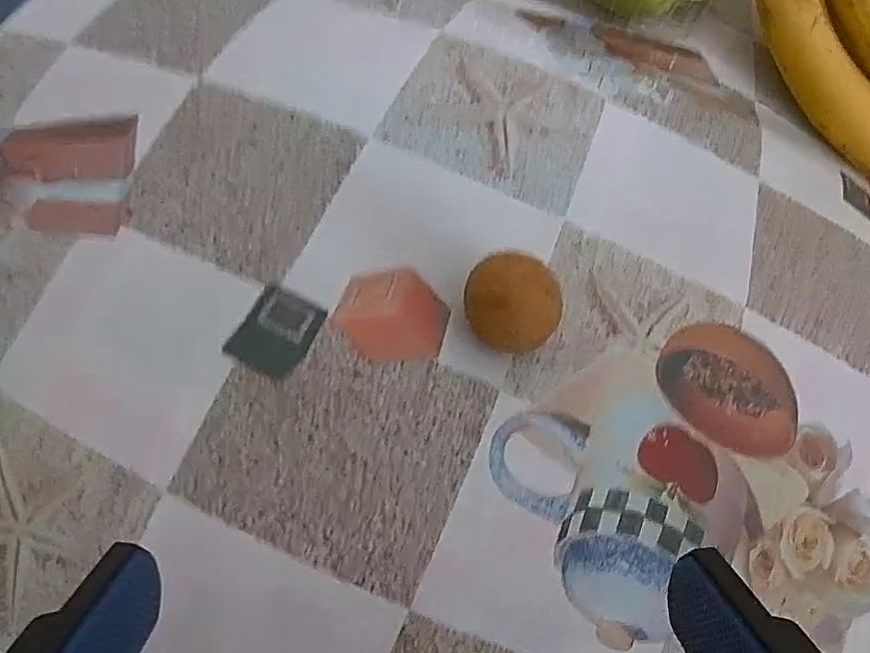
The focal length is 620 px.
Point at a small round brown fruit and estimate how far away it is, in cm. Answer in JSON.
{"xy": [512, 292], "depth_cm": 14.8}
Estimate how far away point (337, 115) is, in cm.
18.7
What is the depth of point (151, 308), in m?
0.160
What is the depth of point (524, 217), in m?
0.181
